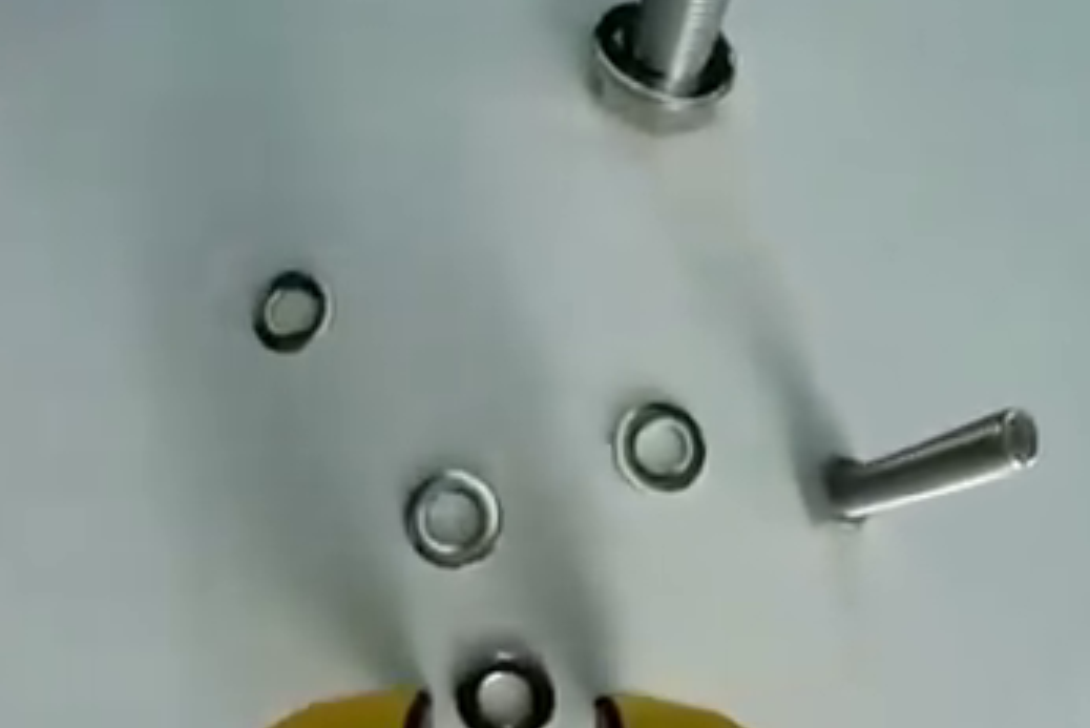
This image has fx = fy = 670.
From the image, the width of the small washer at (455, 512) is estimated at 1.8 cm.
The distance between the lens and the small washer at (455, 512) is 13.0 cm.
